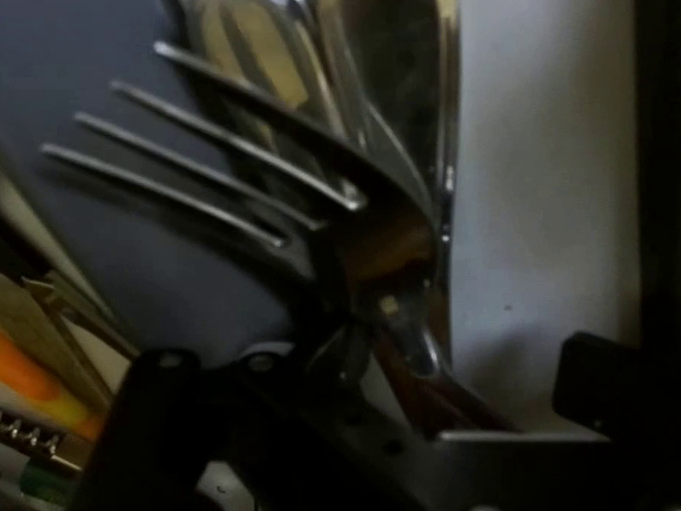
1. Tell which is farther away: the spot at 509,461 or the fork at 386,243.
fork at 386,243
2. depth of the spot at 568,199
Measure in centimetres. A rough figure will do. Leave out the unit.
12
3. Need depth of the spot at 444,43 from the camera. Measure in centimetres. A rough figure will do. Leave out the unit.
10
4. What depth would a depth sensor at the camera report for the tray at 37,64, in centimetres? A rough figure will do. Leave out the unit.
9
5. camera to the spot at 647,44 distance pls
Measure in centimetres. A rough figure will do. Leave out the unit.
10
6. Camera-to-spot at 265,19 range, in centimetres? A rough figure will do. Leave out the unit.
10
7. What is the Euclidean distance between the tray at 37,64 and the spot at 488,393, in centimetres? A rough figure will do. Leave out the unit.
14
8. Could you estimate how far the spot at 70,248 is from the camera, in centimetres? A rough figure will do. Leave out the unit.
10
